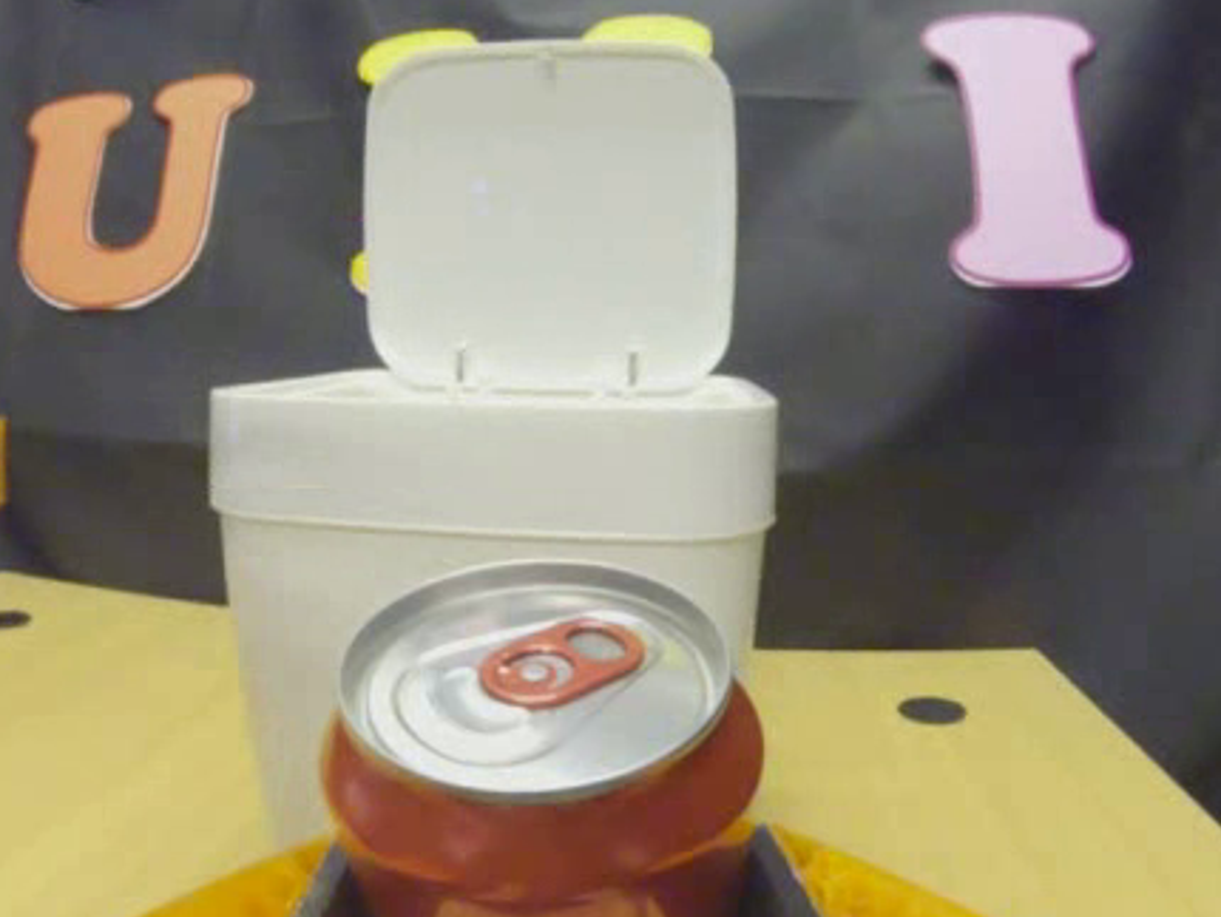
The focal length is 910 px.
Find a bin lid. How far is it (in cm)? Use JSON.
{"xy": [549, 146], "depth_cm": 43.8}
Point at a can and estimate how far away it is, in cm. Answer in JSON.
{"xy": [538, 770], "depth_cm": 10.2}
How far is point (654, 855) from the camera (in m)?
0.10
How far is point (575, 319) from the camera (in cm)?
46.1
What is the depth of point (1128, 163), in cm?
65.7
